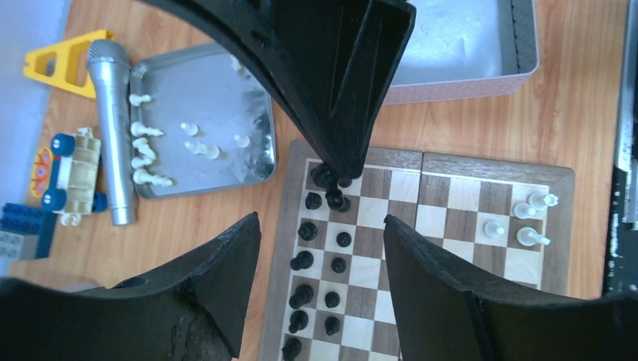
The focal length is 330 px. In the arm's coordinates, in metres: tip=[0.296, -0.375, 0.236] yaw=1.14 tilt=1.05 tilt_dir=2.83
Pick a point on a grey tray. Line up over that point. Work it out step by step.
Grey tray: pixel (209, 97)
Where the gripper would land: (360, 227)
Gap right in the image ≈ -0.188 m
Gap up in the image ≈ 0.161 m
Image right, in the arm's axes = (cos(yaw), sin(yaw)) = (cos(1.14), sin(1.14)) = (0.418, 0.909)
Image up, in the arm's axes = (-sin(yaw), cos(yaw)) = (-0.909, 0.418)
Move = gap right * image right + gap up * image up = -0.188 * (0.418, 0.909) + 0.161 * (-0.909, 0.418) = (-0.225, -0.104) m
New position = tip + move = (0.296, -0.375) + (-0.225, -0.104) = (0.071, -0.479) m
Distance to move = sqrt((-0.225)^2 + (-0.104)^2) = 0.248 m
Lined up already (within 0.02 m)? 0.248 >= 0.02, so no
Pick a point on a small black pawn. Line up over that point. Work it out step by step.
Small black pawn: pixel (306, 232)
Where the gripper would land: (360, 227)
Gap right in the image ≈ -0.055 m
Gap up in the image ≈ -0.005 m
Image right, in the arm's axes = (cos(yaw), sin(yaw)) = (cos(1.14), sin(1.14)) = (0.418, 0.909)
Image up, in the arm's axes = (-sin(yaw), cos(yaw)) = (-0.909, 0.418)
Move = gap right * image right + gap up * image up = -0.055 * (0.418, 0.909) + (-0.005) * (-0.909, 0.418) = (-0.018, -0.052) m
New position = tip + move = (0.296, -0.375) + (-0.018, -0.052) = (0.278, -0.427) m
Distance to move = sqrt((-0.018)^2 + (-0.052)^2) = 0.055 m
Lined up already (within 0.02 m)? 0.055 >= 0.02, so no
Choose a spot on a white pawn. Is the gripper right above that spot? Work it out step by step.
White pawn: pixel (528, 237)
Where the gripper would land: (360, 227)
Gap right in the image ≈ 0.159 m
Gap up in the image ≈ -0.008 m
Image right, in the arm's axes = (cos(yaw), sin(yaw)) = (cos(1.14), sin(1.14)) = (0.418, 0.909)
Image up, in the arm's axes = (-sin(yaw), cos(yaw)) = (-0.909, 0.418)
Move = gap right * image right + gap up * image up = 0.159 * (0.418, 0.909) + (-0.008) * (-0.909, 0.418) = (0.074, 0.141) m
New position = tip + move = (0.296, -0.375) + (0.074, 0.141) = (0.370, -0.234) m
Distance to move = sqrt(0.074^2 + 0.141^2) = 0.159 m
Lined up (within 0.02 m)? 0.159 >= 0.02, so no
